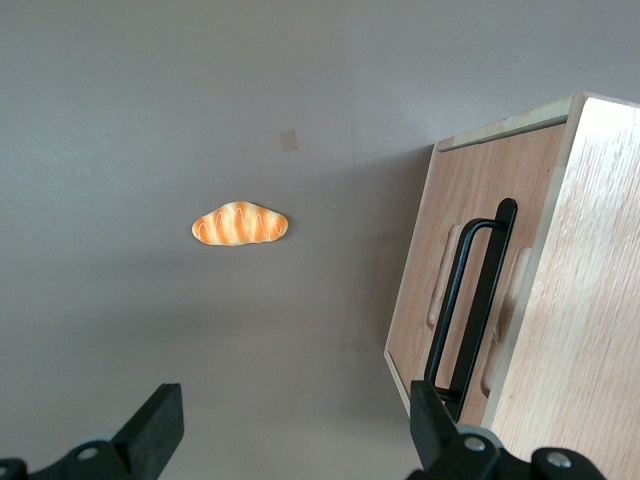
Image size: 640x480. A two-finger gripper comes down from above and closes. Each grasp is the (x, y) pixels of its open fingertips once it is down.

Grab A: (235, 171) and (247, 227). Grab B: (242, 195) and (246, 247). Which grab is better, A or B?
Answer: B

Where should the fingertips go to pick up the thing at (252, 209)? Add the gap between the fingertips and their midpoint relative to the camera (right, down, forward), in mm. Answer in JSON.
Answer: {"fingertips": [[237, 194], [244, 248]], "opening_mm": 81, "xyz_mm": [-121, -35, 575]}

